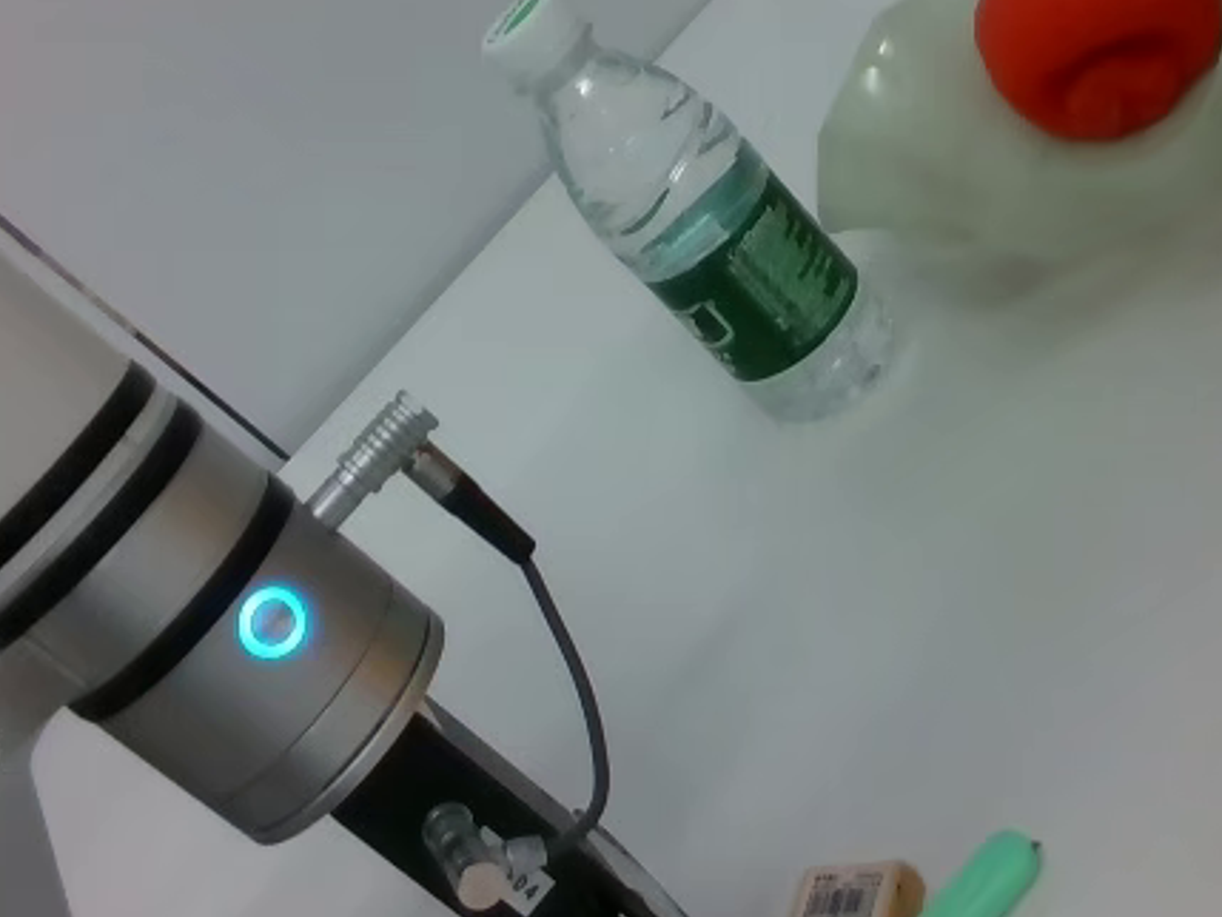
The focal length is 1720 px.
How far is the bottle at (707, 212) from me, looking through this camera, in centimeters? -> 57.6 cm
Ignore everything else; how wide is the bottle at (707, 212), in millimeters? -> 60 mm
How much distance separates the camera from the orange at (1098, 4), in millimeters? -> 591 mm
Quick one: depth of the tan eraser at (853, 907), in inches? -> 16.9 in
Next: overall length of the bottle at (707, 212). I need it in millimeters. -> 182 mm
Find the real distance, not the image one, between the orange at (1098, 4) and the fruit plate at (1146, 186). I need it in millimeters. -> 85 mm
